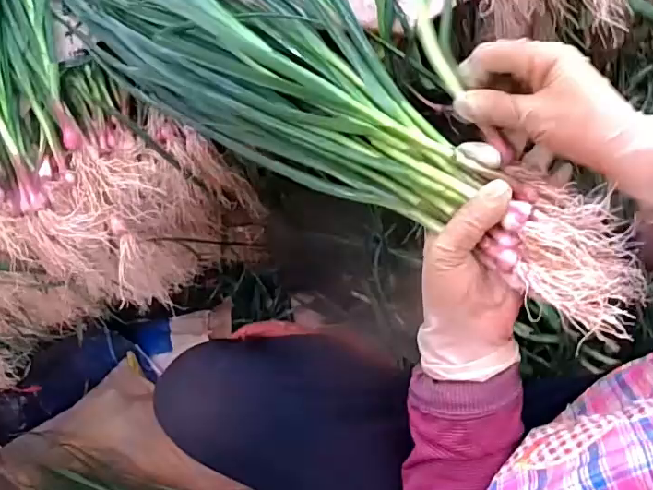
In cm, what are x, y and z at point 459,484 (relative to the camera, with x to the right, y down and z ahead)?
(9.1, 18.2, 39.0)

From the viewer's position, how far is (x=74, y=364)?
74.5cm

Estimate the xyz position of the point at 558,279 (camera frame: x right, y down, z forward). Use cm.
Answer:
(14.0, 2.4, 32.7)

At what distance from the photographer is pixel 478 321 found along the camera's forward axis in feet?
1.20

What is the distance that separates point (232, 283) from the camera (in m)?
0.78

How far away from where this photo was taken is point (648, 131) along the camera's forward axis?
0.988 ft

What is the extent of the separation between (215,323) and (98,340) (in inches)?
6.62

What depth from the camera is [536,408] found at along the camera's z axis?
695 mm

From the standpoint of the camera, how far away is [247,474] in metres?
0.43

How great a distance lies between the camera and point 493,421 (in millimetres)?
372

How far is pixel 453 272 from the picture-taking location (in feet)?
1.16

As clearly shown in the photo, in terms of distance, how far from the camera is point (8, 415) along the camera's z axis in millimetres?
828

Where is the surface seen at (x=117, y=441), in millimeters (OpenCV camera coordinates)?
(-329, 310, 802)
